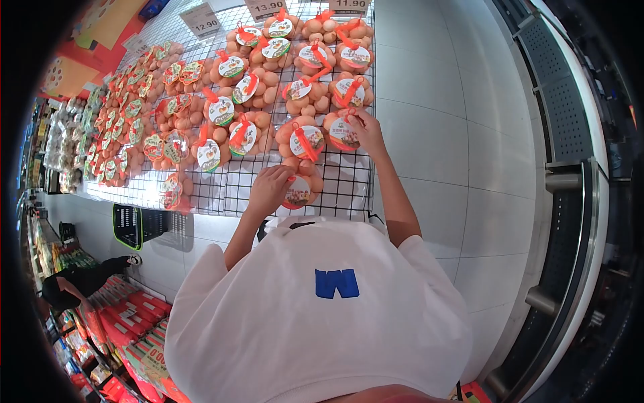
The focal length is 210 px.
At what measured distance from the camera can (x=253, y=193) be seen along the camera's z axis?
440mm

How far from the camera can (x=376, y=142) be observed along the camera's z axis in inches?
16.73

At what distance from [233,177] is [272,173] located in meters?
0.203

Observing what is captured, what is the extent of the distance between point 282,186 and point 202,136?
0.291 meters

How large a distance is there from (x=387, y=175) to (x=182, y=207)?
0.635 metres

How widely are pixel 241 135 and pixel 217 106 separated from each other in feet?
0.449

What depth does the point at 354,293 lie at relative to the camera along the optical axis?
22.8 cm

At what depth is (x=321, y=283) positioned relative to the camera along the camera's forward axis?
0.240 m

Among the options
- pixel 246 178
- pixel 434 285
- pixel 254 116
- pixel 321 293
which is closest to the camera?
pixel 321 293

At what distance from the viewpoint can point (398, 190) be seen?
1.416 ft

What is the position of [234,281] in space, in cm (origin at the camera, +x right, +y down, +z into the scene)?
(-11.3, 8.7, 20.8)

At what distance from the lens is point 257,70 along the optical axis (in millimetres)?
470

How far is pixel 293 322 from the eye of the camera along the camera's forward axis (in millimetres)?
178

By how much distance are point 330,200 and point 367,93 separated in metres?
0.319

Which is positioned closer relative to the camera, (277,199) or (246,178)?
(277,199)

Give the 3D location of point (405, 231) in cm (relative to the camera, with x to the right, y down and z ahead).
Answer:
(15.4, 5.4, 41.0)

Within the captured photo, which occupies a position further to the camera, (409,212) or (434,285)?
(409,212)

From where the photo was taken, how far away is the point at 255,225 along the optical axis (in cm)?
42.4

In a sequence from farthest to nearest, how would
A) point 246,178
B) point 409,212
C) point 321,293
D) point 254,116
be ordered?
point 246,178 > point 254,116 > point 409,212 > point 321,293

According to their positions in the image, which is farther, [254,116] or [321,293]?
[254,116]

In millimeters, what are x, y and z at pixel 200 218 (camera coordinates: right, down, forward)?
(-1061, 103, 1420)

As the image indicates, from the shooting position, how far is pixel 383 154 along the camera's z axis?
0.431 metres

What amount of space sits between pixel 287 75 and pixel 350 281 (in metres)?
0.610
